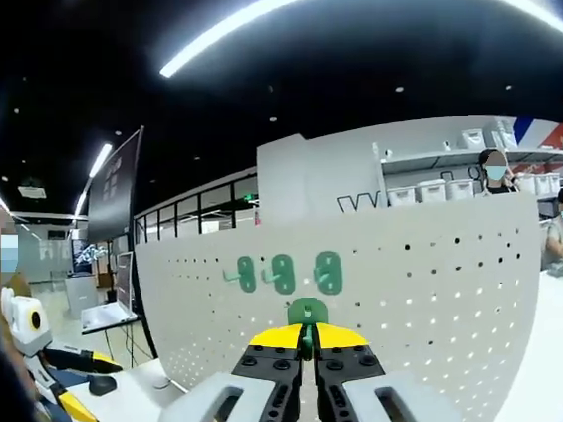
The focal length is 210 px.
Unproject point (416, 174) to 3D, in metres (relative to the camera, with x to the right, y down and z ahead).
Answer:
(1.615, -0.475, 2.167)

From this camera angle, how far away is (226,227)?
13.792 ft

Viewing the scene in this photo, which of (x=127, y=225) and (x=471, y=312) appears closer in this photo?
(x=471, y=312)

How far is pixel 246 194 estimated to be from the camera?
399.6 centimetres

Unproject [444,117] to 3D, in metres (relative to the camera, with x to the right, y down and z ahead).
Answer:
(2.181, -1.356, 2.046)

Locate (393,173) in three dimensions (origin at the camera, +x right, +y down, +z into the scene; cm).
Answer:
(129.3, -46.0, 220.4)

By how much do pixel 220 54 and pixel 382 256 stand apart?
217.0 centimetres

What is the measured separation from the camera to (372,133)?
254.0 centimetres

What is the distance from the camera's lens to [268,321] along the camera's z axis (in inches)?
8.97

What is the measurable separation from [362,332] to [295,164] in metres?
2.82

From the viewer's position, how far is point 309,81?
197.5 cm

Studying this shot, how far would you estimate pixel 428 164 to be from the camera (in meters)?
1.93

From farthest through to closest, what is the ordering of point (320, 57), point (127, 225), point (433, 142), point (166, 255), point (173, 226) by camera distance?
point (173, 226), point (433, 142), point (320, 57), point (127, 225), point (166, 255)

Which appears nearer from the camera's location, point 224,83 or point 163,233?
point 224,83

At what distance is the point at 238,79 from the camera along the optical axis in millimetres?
1901

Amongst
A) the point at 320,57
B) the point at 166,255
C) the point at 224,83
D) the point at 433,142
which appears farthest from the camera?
the point at 433,142

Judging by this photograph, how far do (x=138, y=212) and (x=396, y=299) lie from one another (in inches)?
268.12

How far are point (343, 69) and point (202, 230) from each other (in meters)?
4.13

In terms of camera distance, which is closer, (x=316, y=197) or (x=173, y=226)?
(x=316, y=197)

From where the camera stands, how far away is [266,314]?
0.754ft

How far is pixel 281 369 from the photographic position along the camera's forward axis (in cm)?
5.8

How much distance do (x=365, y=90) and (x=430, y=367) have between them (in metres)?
2.58

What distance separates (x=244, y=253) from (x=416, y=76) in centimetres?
256.1
